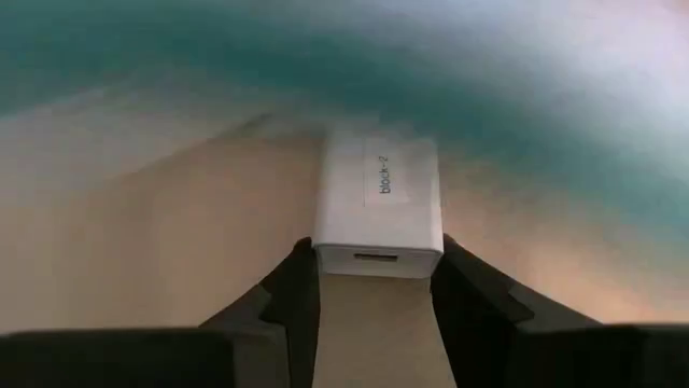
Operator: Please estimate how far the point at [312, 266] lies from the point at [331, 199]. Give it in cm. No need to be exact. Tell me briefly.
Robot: Just about 2 cm.
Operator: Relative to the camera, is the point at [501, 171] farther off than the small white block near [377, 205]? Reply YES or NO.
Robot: YES.
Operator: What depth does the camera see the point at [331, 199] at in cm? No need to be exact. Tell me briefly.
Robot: About 10 cm from the camera.
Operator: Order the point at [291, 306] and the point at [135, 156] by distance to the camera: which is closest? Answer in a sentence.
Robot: Pretty sure it's the point at [291, 306].
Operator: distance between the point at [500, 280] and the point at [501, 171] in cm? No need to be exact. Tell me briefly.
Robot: Estimated: 6 cm.
